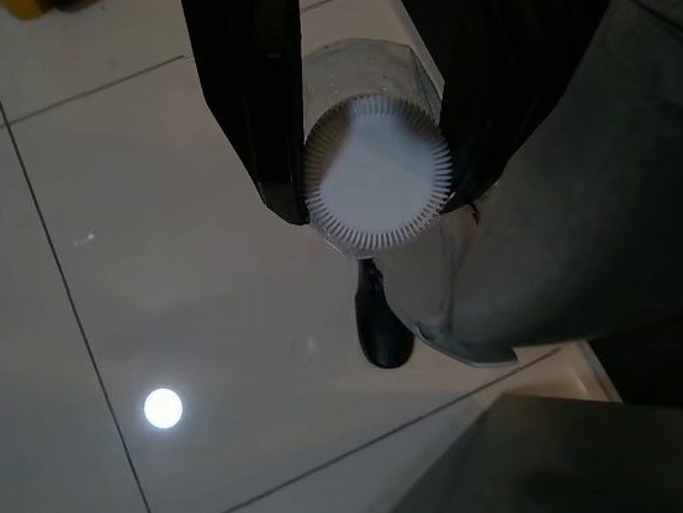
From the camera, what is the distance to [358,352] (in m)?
0.58

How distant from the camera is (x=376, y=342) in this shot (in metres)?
0.56

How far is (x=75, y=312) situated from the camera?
582mm

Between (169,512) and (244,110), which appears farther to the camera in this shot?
(169,512)

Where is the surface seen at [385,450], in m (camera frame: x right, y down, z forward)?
(0.051, 0.225, 0.556)

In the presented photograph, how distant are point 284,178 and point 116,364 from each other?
56.7 cm

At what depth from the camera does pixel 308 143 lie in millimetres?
94

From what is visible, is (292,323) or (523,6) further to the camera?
(292,323)

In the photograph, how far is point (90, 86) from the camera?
24.93 inches

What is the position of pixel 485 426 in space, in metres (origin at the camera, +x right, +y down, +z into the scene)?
(0.165, 0.195, 0.556)

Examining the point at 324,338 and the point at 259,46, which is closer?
the point at 259,46

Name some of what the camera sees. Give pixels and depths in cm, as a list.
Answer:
- floor tiles (77, 348): 57.1 cm
- capped bottle (380, 180): 9.6 cm

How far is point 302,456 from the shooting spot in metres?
0.55

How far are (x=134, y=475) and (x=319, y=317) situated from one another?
0.934 feet

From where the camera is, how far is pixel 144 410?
0.56 meters

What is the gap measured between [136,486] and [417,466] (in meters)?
0.33

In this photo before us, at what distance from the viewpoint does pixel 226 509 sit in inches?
21.24
